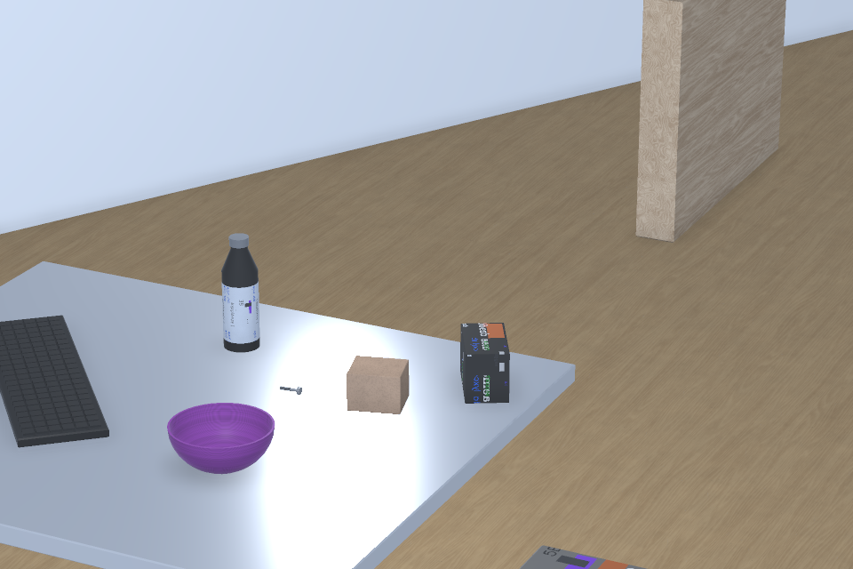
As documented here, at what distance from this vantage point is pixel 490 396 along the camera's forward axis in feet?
12.702

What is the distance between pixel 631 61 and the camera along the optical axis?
751.4cm

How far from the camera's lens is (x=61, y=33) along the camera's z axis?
6.362 m

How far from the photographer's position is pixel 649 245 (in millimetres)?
6360

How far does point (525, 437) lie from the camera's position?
17.616 ft

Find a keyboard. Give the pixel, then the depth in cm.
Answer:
[46,384], 390.1 cm

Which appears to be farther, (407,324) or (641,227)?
(641,227)

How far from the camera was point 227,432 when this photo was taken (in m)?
3.734

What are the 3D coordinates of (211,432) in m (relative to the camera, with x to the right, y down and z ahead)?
(-0.302, 0.208, 3.732)

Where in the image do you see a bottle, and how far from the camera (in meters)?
(240, 297), 4.013 meters

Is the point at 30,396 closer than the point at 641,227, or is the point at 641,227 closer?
the point at 30,396

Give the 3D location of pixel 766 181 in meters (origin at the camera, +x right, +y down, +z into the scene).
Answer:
(0.869, -0.263, 6.777)

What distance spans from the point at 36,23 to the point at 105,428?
2.719 metres

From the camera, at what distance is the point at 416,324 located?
19.391ft

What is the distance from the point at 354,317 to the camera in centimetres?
594.8

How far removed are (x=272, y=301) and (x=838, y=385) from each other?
4.287 ft

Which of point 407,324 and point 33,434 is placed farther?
point 407,324

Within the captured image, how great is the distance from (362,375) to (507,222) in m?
2.709

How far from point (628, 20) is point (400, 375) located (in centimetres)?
378.8
